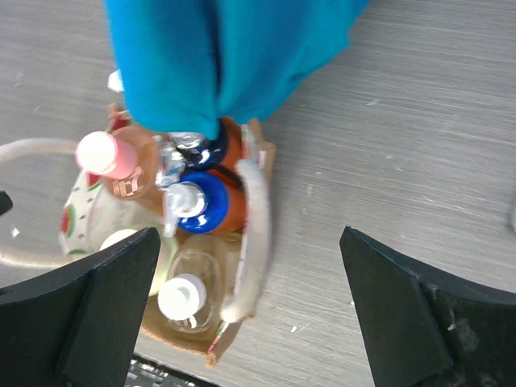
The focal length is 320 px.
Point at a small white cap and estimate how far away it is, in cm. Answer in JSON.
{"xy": [181, 296], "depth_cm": 22.3}
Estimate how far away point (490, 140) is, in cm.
36.7
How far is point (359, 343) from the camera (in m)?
0.372
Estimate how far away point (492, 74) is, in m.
0.374
